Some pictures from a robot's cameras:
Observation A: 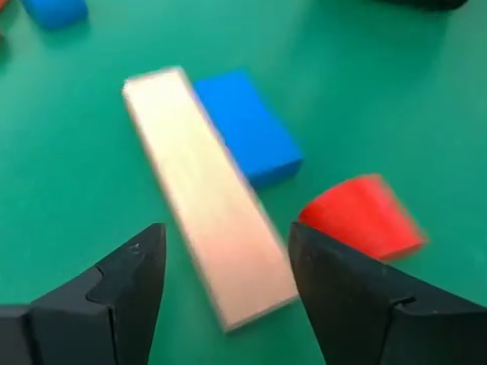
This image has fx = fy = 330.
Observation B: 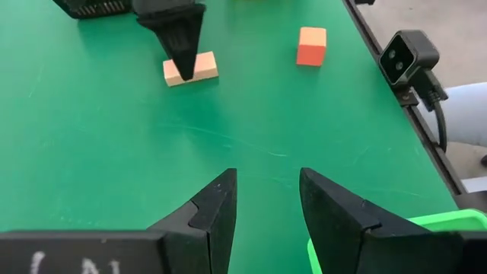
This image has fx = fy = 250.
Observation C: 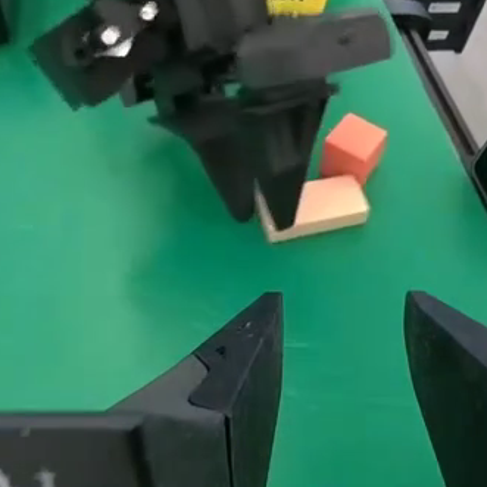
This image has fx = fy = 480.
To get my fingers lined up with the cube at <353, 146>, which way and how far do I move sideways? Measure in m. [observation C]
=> Approximately 0.021 m to the right.
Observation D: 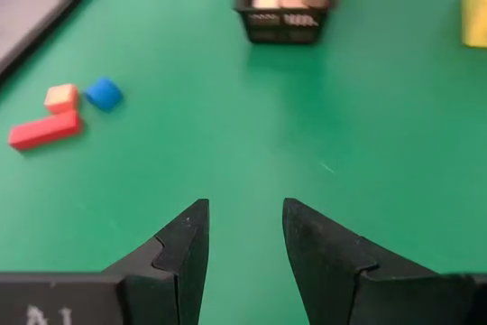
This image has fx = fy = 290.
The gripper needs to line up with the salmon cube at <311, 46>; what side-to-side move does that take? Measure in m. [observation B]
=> That's 0.062 m to the right.
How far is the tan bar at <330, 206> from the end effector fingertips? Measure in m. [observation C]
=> roughly 0.172 m
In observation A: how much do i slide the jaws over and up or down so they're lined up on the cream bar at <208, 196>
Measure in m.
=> That's 0.005 m to the left and 0.009 m up.
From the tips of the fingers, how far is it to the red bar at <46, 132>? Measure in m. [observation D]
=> That's about 0.290 m.
